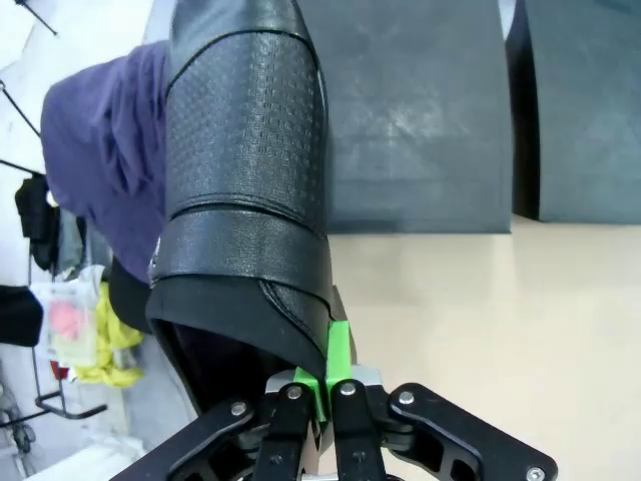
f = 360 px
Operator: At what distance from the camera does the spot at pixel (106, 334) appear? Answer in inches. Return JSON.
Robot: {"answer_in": 48.4}
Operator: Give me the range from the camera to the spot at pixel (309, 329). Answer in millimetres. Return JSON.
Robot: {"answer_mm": 114}
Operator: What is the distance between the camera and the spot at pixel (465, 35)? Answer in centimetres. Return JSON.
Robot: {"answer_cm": 24.0}
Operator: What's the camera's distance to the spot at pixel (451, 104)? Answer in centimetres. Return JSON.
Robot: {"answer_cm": 25.4}
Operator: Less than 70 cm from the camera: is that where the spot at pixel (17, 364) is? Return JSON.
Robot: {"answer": false}
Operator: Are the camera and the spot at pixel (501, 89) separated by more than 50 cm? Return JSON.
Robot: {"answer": false}
